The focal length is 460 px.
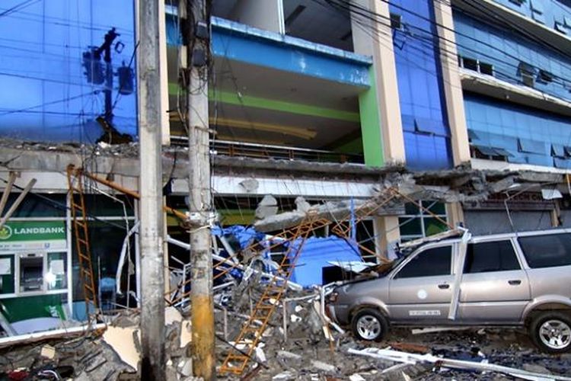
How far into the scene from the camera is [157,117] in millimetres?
6270

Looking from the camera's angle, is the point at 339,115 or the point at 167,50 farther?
the point at 339,115

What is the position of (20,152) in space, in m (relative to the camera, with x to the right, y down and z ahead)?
(-5.19, -0.75, 9.02)

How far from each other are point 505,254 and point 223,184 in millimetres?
7291

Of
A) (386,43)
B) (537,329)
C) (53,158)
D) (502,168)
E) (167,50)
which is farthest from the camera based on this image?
(502,168)

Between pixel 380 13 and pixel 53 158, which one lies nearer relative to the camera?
pixel 53 158

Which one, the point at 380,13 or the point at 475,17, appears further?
the point at 475,17

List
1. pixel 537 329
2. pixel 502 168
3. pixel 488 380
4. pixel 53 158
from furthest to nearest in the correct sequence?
pixel 502 168 → pixel 53 158 → pixel 537 329 → pixel 488 380

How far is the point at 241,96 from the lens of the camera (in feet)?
53.9

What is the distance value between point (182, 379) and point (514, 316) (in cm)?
545

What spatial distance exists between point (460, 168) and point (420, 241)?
8.10 m

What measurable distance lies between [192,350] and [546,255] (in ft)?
19.7

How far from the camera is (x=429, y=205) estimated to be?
1738 cm

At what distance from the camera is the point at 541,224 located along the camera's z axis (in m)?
21.7

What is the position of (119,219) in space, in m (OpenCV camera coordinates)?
(-4.07, 0.72, 11.27)

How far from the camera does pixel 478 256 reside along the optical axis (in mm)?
8320

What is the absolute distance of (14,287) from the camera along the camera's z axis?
10055 mm

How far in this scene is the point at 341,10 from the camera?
18.1 metres

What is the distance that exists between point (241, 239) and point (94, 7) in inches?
277

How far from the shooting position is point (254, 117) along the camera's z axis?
18.0m

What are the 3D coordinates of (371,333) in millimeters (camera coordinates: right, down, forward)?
(1636, 2703, 8727)

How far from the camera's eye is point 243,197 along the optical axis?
13.7 m

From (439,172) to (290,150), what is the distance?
17.2 ft
